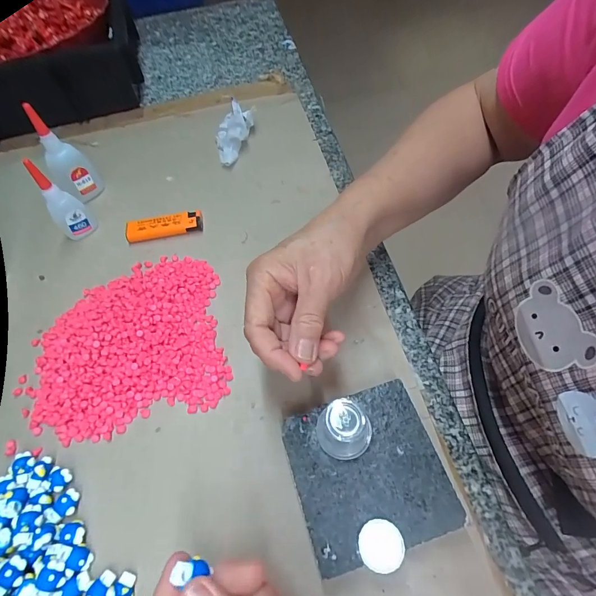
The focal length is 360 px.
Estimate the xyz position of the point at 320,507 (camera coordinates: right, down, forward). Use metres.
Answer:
(0.014, 0.137, 0.232)

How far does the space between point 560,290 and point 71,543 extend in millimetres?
344

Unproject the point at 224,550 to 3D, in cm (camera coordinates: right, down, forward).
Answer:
(-5.0, 17.0, 24.0)

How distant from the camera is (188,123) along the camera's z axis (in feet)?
1.616

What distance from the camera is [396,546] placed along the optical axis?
216 millimetres

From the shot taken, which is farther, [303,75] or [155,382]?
[303,75]

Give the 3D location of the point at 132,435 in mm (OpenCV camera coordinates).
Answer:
(-131, 109, 281)

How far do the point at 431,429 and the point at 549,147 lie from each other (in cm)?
20.4

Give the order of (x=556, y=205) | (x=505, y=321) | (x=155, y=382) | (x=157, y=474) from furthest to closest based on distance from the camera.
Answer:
(x=155, y=382)
(x=157, y=474)
(x=505, y=321)
(x=556, y=205)

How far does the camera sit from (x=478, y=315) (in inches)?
13.15

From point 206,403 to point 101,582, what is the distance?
126 mm

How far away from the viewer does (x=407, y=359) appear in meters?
0.302

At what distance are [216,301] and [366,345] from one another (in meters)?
0.146

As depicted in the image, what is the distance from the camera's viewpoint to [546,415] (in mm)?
206

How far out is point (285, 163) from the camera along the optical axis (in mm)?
444

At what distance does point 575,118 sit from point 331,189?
0.250 m

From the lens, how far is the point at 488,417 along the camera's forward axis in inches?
11.06

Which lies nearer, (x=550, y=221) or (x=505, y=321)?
(x=550, y=221)

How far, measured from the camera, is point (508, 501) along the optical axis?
0.903 feet

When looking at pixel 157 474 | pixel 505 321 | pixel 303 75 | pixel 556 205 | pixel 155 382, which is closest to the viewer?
pixel 556 205

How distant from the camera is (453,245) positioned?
688 millimetres

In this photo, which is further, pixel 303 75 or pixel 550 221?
pixel 303 75

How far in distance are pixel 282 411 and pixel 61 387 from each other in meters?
0.181
